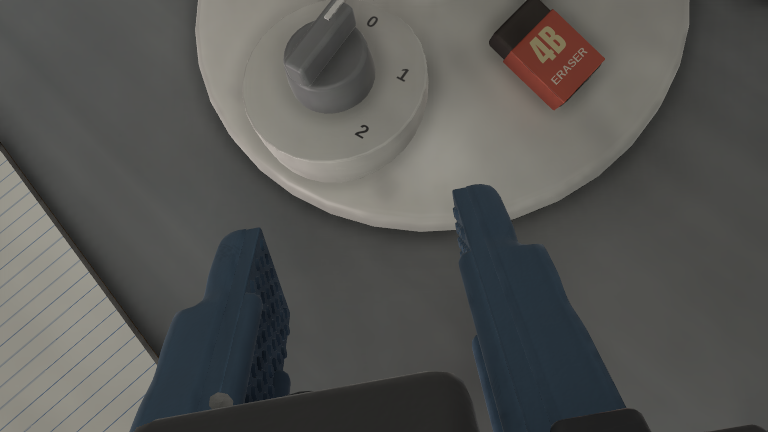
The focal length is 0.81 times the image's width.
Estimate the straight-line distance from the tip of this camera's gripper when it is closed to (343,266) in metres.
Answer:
0.089

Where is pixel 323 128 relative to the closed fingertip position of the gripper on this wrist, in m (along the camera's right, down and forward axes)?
(-0.017, -0.041, 0.067)

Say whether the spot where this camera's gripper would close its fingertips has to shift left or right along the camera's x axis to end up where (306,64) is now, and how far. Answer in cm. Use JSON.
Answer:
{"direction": "left", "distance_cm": 2.1}

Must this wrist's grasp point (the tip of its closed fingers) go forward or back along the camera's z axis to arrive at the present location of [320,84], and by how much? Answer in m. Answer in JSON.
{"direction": "forward", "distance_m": 0.055}

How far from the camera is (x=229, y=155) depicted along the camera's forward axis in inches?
10.54

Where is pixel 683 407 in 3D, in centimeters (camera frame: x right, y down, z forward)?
(10.3, 6.6, 21.4)

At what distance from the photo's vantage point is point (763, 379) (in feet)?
0.703

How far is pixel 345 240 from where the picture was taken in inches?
9.80

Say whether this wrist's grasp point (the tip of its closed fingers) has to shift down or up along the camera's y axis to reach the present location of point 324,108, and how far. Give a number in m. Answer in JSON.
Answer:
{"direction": "up", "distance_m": 0.048}

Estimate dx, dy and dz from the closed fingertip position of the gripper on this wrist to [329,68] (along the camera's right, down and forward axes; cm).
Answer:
(-1.4, -6.0, 5.7)

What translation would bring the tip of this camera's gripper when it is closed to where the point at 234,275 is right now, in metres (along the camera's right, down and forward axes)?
(-0.028, 0.003, -0.023)

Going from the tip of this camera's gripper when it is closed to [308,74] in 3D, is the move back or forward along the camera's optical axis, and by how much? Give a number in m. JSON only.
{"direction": "forward", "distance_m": 0.049}

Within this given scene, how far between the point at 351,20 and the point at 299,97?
33mm

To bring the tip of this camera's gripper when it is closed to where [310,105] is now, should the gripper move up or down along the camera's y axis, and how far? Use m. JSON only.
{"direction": "up", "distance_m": 0.049}

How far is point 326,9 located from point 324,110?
0.113 ft

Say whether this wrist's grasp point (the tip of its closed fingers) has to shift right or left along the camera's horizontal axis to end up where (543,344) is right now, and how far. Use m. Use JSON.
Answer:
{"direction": "right", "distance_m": 0.029}

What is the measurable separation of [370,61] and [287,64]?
0.103 ft

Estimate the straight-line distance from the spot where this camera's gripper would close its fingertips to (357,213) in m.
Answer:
0.082

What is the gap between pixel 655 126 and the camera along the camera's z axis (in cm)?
24.9

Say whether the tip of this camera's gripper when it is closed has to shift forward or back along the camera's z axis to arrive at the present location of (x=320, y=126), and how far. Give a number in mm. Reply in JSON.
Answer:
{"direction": "forward", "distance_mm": 68}
